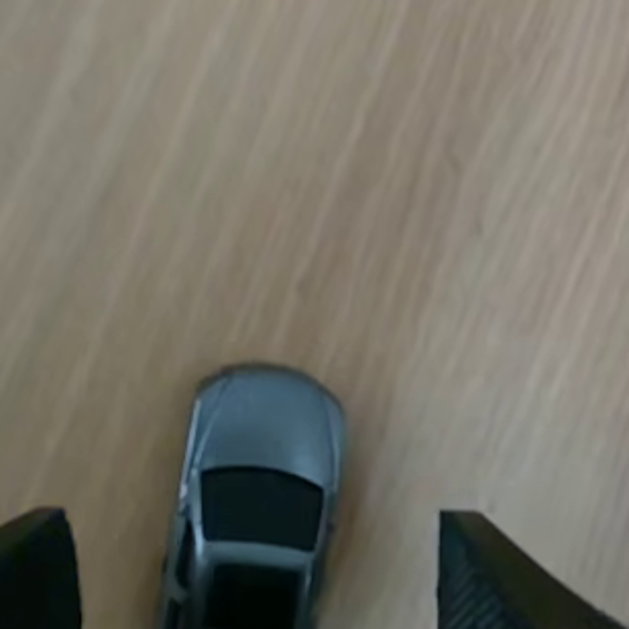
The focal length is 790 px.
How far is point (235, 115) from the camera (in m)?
0.147
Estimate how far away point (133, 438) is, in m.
0.139
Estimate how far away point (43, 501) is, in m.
0.135
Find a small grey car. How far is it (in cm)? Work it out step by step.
Location: (245, 593)
Opposite edges: (163, 568), (318, 590)
Size in the image = sqrt((318 - 163)^2 + (590 - 568)^2) = 157 px
Physical size ≈ 2.4 cm
Depth = focal length * physical size / size in the image = 790 * 2.4 / 157 = 12.1 cm
